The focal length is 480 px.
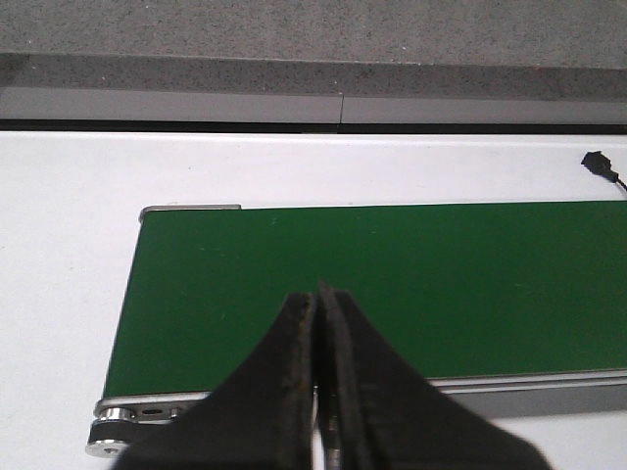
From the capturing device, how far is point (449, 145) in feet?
1.882

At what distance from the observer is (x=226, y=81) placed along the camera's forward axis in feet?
1.699

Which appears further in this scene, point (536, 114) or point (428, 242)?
point (536, 114)

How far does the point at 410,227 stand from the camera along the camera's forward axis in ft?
1.267

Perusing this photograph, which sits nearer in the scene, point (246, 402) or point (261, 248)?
point (246, 402)

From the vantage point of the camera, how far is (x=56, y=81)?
51.2 centimetres

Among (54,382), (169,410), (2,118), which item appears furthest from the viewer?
(2,118)

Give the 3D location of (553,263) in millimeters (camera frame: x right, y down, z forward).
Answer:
(181, 38, 366)

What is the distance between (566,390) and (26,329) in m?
0.401

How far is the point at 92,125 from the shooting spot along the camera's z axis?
56.0 cm

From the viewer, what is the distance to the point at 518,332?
325 millimetres

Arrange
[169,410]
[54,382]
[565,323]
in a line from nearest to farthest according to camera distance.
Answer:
[169,410] → [565,323] → [54,382]

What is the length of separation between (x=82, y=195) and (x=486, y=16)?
50.9 cm

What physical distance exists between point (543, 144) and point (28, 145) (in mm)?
593

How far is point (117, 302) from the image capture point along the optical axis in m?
0.405

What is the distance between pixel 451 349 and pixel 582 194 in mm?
311

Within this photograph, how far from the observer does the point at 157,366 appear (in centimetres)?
29.7

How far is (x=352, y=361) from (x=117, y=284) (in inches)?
15.00

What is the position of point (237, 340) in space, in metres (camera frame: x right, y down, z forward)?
(-0.050, 0.082, 0.312)

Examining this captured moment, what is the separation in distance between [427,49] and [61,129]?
0.425 m

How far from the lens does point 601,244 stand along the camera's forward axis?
38.2 centimetres

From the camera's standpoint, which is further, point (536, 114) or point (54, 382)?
point (536, 114)

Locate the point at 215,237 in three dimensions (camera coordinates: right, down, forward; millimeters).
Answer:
(-77, 19, 370)
